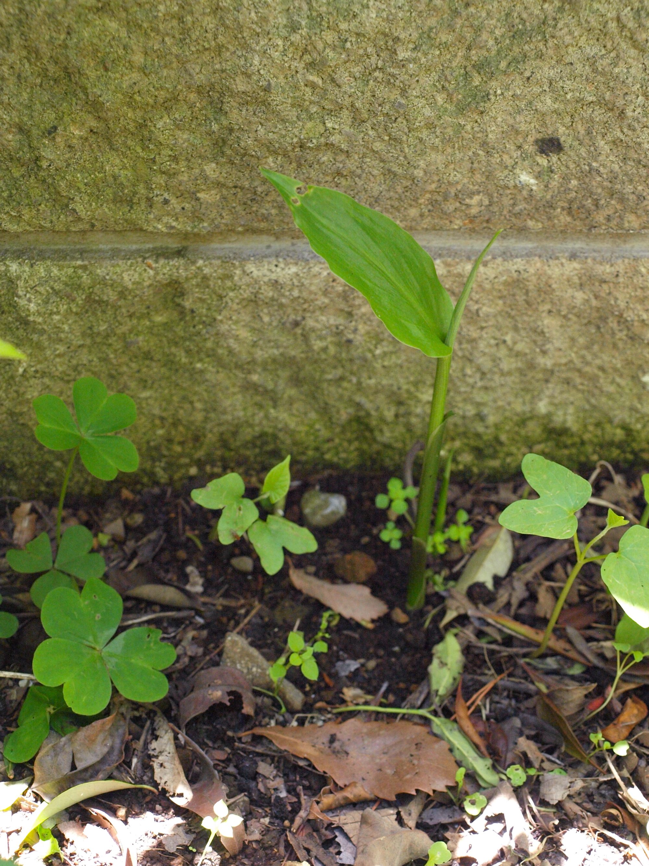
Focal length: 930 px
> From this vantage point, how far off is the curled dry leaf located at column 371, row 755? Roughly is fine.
around 0.35 m
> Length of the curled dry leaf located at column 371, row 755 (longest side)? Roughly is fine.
around 0.08 m
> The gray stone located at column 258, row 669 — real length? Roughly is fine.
around 0.04 m
